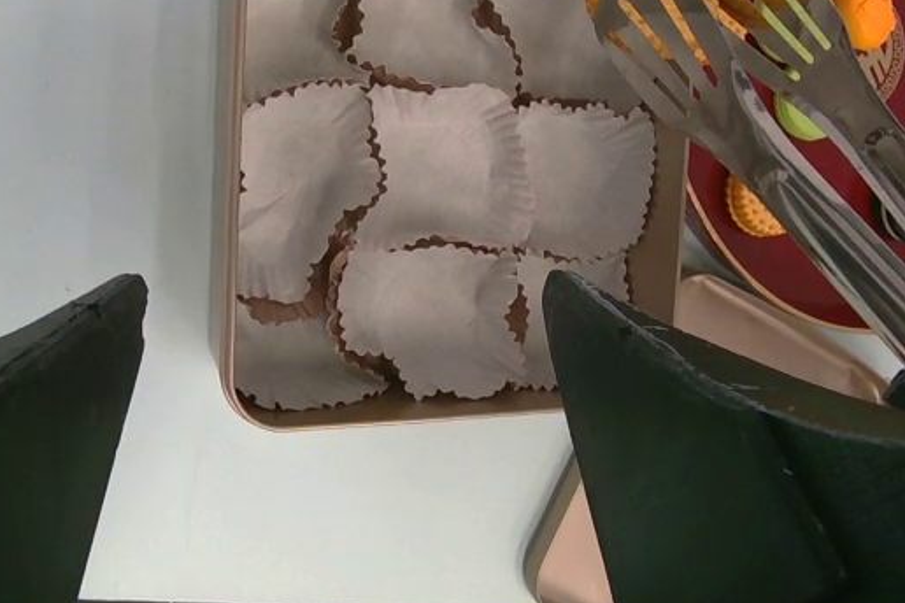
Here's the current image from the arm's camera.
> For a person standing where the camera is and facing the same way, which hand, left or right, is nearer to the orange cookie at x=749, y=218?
right
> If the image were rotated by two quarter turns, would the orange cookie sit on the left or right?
left
